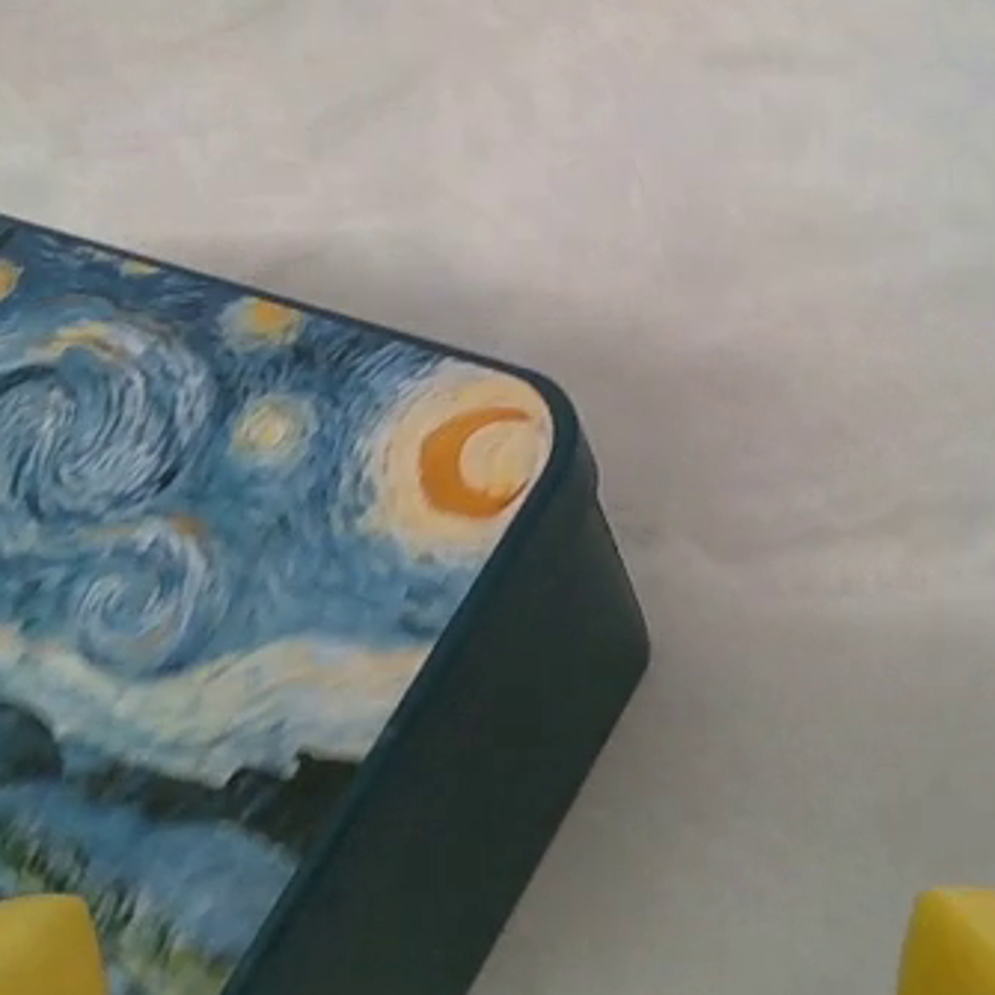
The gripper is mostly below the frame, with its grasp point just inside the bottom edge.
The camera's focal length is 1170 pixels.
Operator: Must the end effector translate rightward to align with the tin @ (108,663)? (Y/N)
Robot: N
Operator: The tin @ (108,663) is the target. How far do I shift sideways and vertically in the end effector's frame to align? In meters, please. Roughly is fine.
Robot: left 0.06 meters; down 0.02 meters
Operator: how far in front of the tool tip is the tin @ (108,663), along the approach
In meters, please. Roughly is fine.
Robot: 0.08 meters
